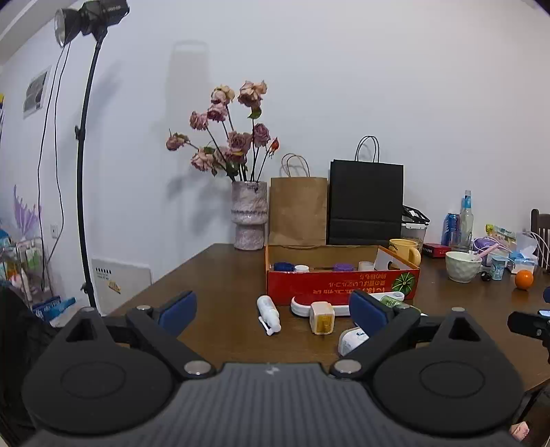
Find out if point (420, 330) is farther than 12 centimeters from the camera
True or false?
False.

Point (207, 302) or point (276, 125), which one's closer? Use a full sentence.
Of point (276, 125) and point (207, 302), the camera is closer to point (207, 302).

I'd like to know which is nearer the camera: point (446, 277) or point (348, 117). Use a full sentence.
Of point (446, 277) and point (348, 117), the camera is closer to point (446, 277).

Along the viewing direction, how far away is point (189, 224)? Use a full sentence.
The range from the camera to point (189, 224) is 103.1 centimeters.

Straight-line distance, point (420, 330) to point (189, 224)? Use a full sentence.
The Euclidean distance from point (420, 330) to point (189, 224) measures 103.6 centimeters.

